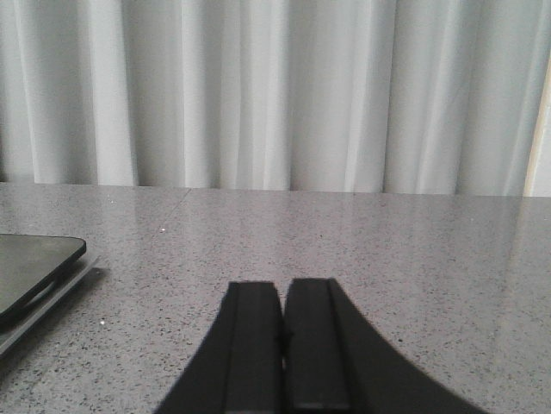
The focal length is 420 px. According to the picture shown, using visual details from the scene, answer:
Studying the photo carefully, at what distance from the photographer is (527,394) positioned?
0.265m

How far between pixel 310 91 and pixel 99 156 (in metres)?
0.383

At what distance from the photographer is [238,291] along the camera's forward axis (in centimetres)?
9.9

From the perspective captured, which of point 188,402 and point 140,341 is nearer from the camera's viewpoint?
point 188,402

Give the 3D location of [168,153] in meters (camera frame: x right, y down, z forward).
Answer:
(-0.186, -0.078, 0.755)

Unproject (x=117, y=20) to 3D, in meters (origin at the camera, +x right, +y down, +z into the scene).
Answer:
(-0.245, -0.277, 0.672)

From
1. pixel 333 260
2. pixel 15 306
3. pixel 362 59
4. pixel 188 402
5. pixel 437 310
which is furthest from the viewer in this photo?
pixel 362 59

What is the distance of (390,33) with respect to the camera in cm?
66.4

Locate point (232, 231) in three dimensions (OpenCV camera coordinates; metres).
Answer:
(-0.051, 0.043, 0.527)

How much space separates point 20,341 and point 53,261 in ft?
0.220

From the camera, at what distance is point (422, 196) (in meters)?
0.722

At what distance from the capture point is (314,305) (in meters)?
0.094

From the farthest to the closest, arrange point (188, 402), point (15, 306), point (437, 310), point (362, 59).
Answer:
point (362, 59) > point (437, 310) > point (15, 306) > point (188, 402)

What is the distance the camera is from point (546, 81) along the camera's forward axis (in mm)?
700

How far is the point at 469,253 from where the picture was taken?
0.483 m

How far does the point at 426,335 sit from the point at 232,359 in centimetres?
28.8

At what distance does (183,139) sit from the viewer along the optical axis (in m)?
0.736

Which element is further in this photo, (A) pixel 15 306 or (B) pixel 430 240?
(B) pixel 430 240

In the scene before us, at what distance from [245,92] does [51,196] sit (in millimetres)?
348

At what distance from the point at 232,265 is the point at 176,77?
1.338 feet

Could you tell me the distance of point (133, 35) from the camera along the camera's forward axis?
69.8 centimetres

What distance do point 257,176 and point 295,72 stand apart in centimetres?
18.7

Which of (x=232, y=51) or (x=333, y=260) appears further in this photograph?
(x=232, y=51)
